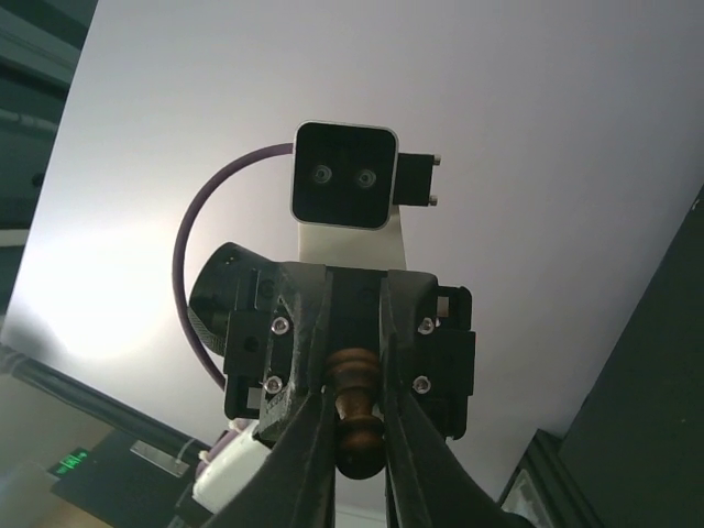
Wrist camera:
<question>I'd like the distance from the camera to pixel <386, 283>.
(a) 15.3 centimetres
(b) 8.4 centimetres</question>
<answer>(a) 15.3 centimetres</answer>
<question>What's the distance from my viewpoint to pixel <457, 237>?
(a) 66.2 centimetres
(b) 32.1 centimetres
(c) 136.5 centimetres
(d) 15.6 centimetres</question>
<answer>(a) 66.2 centimetres</answer>
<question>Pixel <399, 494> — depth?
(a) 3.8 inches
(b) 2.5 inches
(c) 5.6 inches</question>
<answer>(b) 2.5 inches</answer>
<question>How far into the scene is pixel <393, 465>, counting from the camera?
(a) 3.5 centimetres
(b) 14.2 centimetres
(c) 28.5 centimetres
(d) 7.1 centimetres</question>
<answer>(d) 7.1 centimetres</answer>
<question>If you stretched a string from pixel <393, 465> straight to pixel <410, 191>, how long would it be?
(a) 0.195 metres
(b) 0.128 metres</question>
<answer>(b) 0.128 metres</answer>
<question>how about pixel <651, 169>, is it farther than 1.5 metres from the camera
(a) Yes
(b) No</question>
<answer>(b) No</answer>
